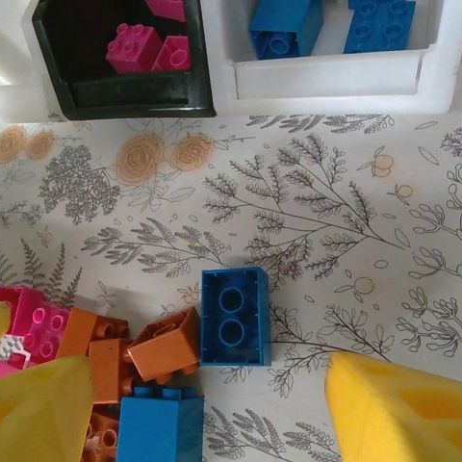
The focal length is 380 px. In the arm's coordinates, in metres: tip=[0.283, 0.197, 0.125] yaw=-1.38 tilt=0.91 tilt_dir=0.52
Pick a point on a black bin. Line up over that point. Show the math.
Black bin: pixel (125, 91)
Where the gripper would land: (293, 380)
Error right in the image ≈ -0.083 m
Error up in the image ≈ 0.178 m
Image right, in the arm's axes = (cos(yaw), sin(yaw)) = (cos(-1.38), sin(-1.38)) = (0.190, -0.982)
Image up, in the arm's axes = (-sin(yaw), cos(yaw)) = (0.982, 0.190)
Move = error right * image right + error up * image up = -0.083 * (0.190, -0.982) + 0.178 * (0.982, 0.190) = (0.159, 0.115) m
Target = tip + move = (0.283, 0.197) + (0.159, 0.115) = (0.442, 0.312) m
Distance to move = sqrt(0.159^2 + 0.115^2) = 0.196 m
Lined up before moving (within 0.02 m)? 0.196 >= 0.02, so no
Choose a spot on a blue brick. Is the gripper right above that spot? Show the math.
Blue brick: pixel (234, 316)
Where the gripper would land: (293, 380)
Error right in the image ≈ -0.024 m
Error up in the image ≈ 0.030 m
Image right, in the arm's axes = (cos(yaw), sin(yaw)) = (cos(-1.38), sin(-1.38)) = (0.190, -0.982)
Image up, in the arm's axes = (-sin(yaw), cos(yaw)) = (0.982, 0.190)
Move = error right * image right + error up * image up = -0.024 * (0.190, -0.982) + 0.030 * (0.982, 0.190) = (0.025, 0.029) m
Target = tip + move = (0.283, 0.197) + (0.025, 0.029) = (0.308, 0.226) m
Distance to move = sqrt(0.025^2 + 0.029^2) = 0.038 m
Lined up (within 0.02 m)? 0.038 >= 0.02, so no
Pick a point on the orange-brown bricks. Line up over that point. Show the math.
Orange-brown bricks: pixel (164, 351)
Where the gripper would land: (293, 380)
Error right in the image ≈ -0.055 m
Error up in the image ≈ 0.014 m
Image right, in the arm's axes = (cos(yaw), sin(yaw)) = (cos(-1.38), sin(-1.38)) = (0.190, -0.982)
Image up, in the arm's axes = (-sin(yaw), cos(yaw)) = (0.982, 0.190)
Move = error right * image right + error up * image up = -0.055 * (0.190, -0.982) + 0.014 * (0.982, 0.190) = (0.003, 0.057) m
Target = tip + move = (0.283, 0.197) + (0.003, 0.057) = (0.286, 0.254) m
Distance to move = sqrt(0.003^2 + 0.057^2) = 0.057 m
Lined up before moving (within 0.02 m)? 0.057 >= 0.02, so no
